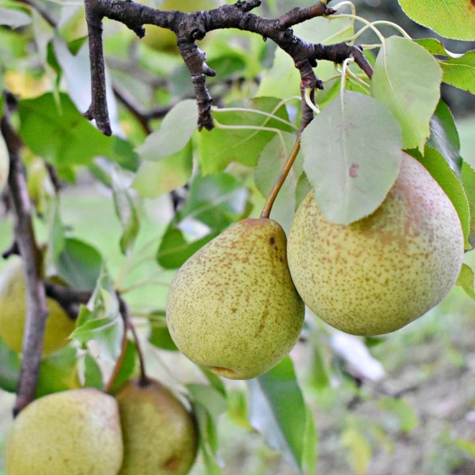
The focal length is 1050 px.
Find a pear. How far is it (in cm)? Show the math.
Position in the image: (379, 257)
Edges: (302, 295), (458, 216)
Size in pixels = sqrt((458 - 302)^2 + (295 - 216)^2) = 175 px
Real size ≈ 6.9 cm
Depth = focal length * real size / size in pixels = 1050 * 6.9 / 175 = 41.4 cm
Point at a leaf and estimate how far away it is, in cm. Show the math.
Position in the image: (351, 156)
Edges: (342, 223), (361, 94)
Size in pixels = sqrt((361 - 342)^2 + (223 - 94)^2) = 130 px
Real size ≈ 5.1 cm
Depth = focal length * real size / size in pixels = 1050 * 5.1 / 130 = 41.2 cm
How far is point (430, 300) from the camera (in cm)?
42.0
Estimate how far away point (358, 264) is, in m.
0.410
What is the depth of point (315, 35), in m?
0.529
